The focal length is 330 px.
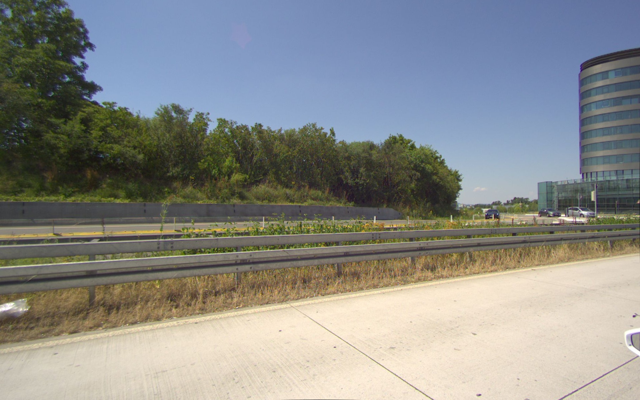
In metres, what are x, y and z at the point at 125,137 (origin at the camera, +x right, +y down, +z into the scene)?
(-11.52, -3.66, 19.21)

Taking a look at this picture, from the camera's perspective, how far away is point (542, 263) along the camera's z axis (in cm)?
834

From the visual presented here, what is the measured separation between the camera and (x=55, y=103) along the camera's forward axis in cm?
1894

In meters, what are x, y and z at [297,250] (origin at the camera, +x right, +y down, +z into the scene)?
(-0.44, 0.80, 5.64)

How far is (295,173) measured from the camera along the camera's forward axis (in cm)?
2700

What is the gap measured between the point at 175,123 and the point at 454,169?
65.4 meters

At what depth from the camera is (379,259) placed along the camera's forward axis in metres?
7.61

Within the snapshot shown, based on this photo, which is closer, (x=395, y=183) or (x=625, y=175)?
(x=395, y=183)

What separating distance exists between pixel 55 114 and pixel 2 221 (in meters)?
7.05

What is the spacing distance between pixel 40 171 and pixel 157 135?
6.50 m

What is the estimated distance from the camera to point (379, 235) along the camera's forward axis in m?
6.95

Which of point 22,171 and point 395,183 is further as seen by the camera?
point 395,183

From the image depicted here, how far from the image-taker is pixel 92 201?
1681 cm

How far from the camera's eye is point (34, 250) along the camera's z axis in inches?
161

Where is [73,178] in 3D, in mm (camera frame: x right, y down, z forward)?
(-13668, -1248, 18043)

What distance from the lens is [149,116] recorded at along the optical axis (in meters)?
22.2

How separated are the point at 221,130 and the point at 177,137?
328cm

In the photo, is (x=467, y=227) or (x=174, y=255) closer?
(x=174, y=255)

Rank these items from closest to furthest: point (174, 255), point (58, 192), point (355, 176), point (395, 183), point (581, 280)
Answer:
point (174, 255) < point (581, 280) < point (58, 192) < point (355, 176) < point (395, 183)

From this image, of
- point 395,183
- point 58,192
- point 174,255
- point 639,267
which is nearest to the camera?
point 174,255

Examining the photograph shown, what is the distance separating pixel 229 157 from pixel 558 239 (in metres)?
19.3

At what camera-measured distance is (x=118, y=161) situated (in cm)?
2000

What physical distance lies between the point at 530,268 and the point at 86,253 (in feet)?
28.3
